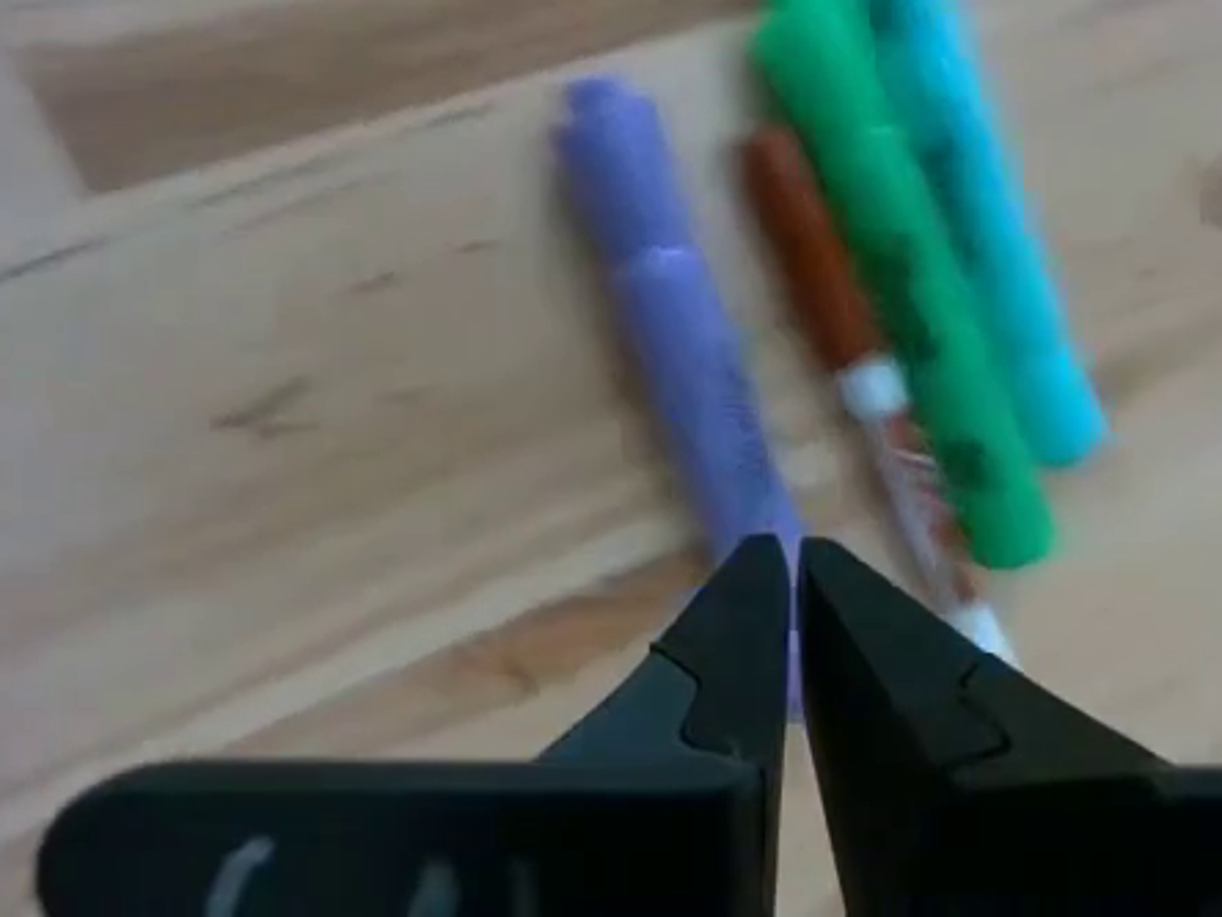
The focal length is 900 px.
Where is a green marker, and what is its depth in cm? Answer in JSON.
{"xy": [810, 45], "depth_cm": 14.6}
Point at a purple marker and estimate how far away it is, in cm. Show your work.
Location: (615, 150)
Edge pixels: (633, 347), (724, 315)
Size in pixels = √((724 - 633)² + (347 - 315)²) = 96 px
Physical size ≈ 1.6 cm
Distance from the camera = focal length × physical size / size in pixels = 900 × 1.6 / 96 = 15.0 cm
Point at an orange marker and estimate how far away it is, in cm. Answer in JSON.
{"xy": [780, 174], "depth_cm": 15.6}
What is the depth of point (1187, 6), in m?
0.188
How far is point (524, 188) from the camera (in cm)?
14.8
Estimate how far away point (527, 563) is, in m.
0.162
